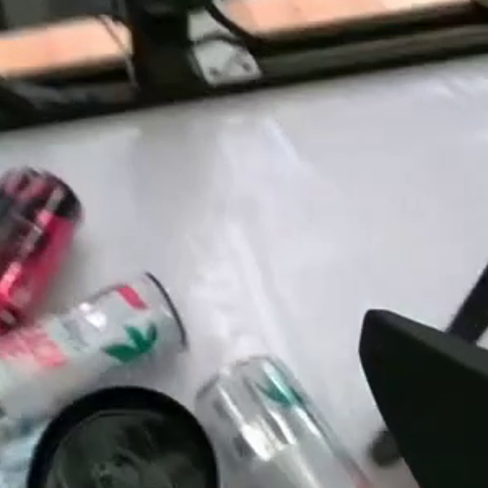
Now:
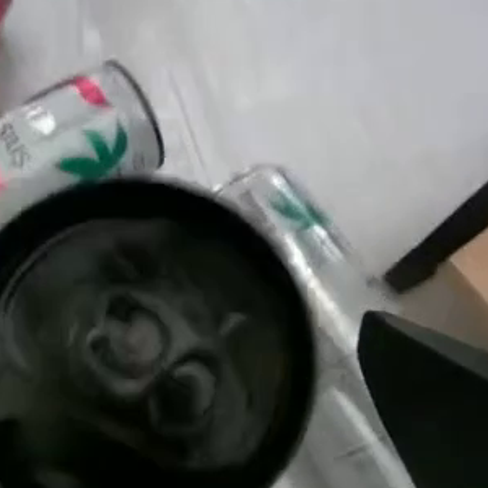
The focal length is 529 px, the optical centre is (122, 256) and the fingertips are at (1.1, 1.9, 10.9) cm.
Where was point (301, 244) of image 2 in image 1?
[285, 421]
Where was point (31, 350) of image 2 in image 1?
[69, 483]
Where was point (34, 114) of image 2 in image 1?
[90, 312]
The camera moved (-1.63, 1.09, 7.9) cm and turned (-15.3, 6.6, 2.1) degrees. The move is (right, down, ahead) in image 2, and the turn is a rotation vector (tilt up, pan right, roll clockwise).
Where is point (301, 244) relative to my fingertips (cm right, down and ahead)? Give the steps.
Same point in image 1: (285, 421)
Lens distortion: small
With the camera's turn undone = (285, 421) rotated by (15.3, -6.6, -2.1) degrees = (218, 268)
Shift in x = 218 − 301 = -83 px
Pixels from centre = 218 − 122 = 96 px
Depth = (focal length × move right − pixels from centre × move ahead) / shift = (529 × (-1.63) − 96 × 7.9) / (-83) = (-862.27 − 758.4) / (-83) = -1620.67 / (-83) = 19.5 cm
Right of the camera = (x − centre x) × depth / focal length = (301 − 122) × 19.5 / 529 = 6.6 cm
Down from the camera = (y − centre y) × depth / focal length = (244 − 256) × 19.5 / 529 = -0.4 cm
Offset = (right, down, depth) − fingertips = (6.6, -0.4, 19.5) − (1.1, 1.9, 10.9) = (5.5, -2.3, 8.6) cm
Would closing now pinch that exact spot? no
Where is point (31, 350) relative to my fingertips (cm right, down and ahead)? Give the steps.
Same point in image 1: (69, 483)
Lens distortion: small, but there's too little parallax to triangulate reliably
Estimated depth ≈ 9.0 cm
Right of the camera = (x − centre x) × depth / focal length = (31 − 122) × 9.0 / 529 = -1.5 cm
Down from the camera = (y − centre y) × depth / focal length = (350 − 256) × 9.0 / 529 = 1.6 cm
Offset = (right, down, depth) − fingertips = (-1.5, 1.6, 9.0) − (1.1, 1.9, 10.9) = (-2.6, -0.3, -1.9) cm
Would closing now pinch that exact spot? maybe
